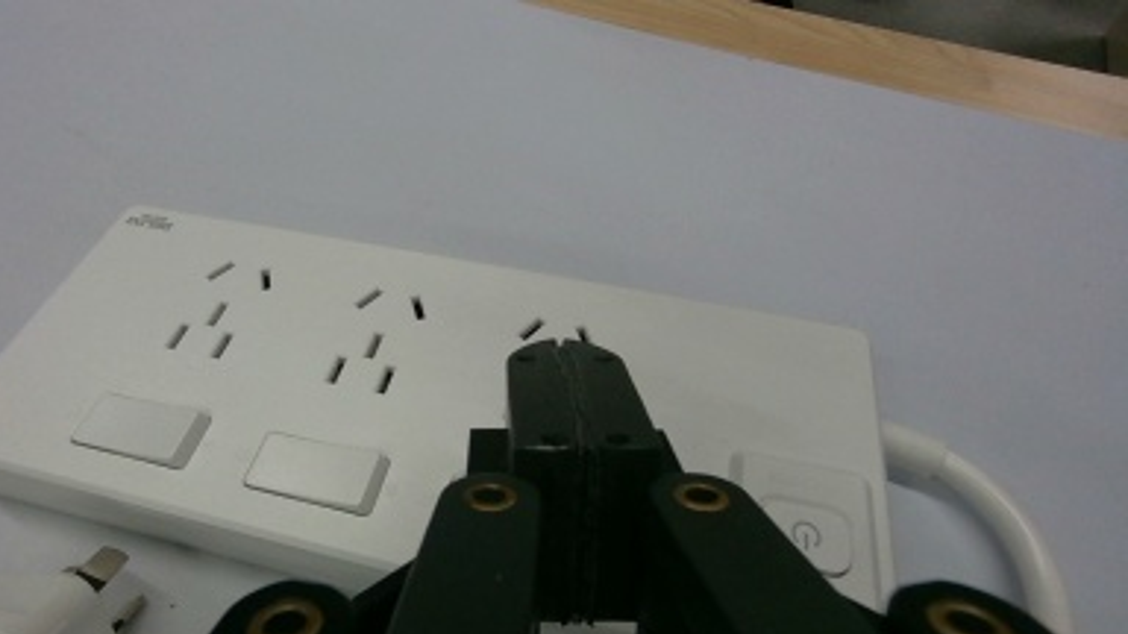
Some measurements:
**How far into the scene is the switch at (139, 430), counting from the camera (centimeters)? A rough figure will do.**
14 cm

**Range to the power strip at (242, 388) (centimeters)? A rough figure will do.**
15 cm

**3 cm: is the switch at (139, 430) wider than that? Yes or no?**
no

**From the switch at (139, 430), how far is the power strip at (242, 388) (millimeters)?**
24 mm

